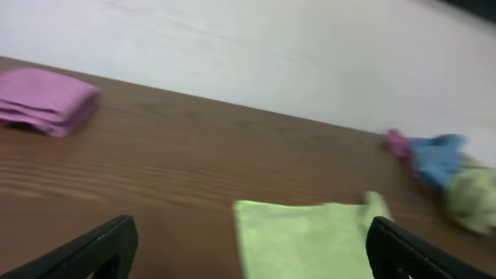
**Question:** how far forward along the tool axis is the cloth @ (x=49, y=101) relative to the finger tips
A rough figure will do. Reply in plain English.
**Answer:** The remaining forward travel before the fingers are even with the cloth @ (x=49, y=101) is 252 mm.

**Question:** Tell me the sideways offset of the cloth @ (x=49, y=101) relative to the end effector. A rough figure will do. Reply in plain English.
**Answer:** The left/right displacement of the cloth @ (x=49, y=101) relative to the tool tip is 270 mm left.

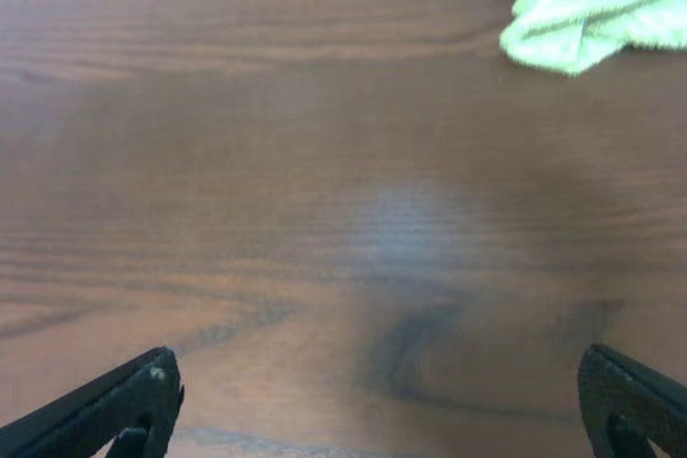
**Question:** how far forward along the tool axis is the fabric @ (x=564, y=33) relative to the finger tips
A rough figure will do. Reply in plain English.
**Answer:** The remaining forward travel before the fingers are even with the fabric is 214 mm.

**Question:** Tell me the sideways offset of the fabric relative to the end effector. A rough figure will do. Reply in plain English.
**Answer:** The left/right displacement of the fabric relative to the tool tip is 119 mm right.

